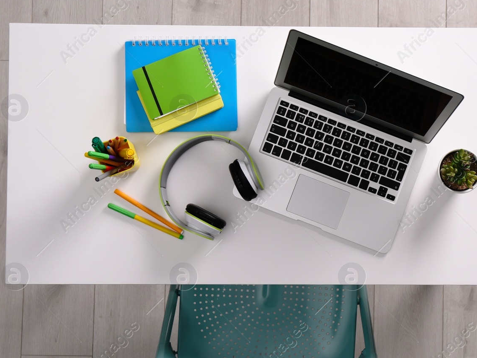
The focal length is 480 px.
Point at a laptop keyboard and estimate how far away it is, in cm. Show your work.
Position in the image: (337, 150)
Opposite edges: (271, 125), (404, 174)
Apparent span = sqrt((404 - 271)**2 + (174 - 125)**2) = 142 px
Real span ~ 26.8 cm
Depth = focal length * real span / apparent span = 480 * 26.8 / 142 = 90.6 cm
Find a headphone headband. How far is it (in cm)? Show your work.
Position in the image: (180, 153)
Opposite edges: (161, 195), (240, 145)
Apparent span = sqrt((240 - 161)**2 + (195 - 145)**2) = 93 px
Real span ~ 17.6 cm
Depth = focal length * real span / apparent span = 480 * 17.6 / 93 = 90.8 cm
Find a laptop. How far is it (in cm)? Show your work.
Position in the image: (344, 141)
Opposite edges: (340, 48), (348, 240)
Apparent span = sqrt((348 - 340)**2 + (240 - 48)**2) = 192 px
Real span ~ 36.1 cm
Depth = focal length * real span / apparent span = 480 * 36.1 / 192 = 90.2 cm
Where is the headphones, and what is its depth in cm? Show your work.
Position in the image: (199, 213)
Opposite edges: (174, 222), (248, 152)
Apparent span = sqrt((248 - 174)**2 + (222 - 152)**2) = 102 px
Real span ~ 18.7 cm
Depth = focal length * real span / apparent span = 480 * 18.7 / 102 = 88.0 cm
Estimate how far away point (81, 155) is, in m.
0.920
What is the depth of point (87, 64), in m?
0.925
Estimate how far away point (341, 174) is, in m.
0.892
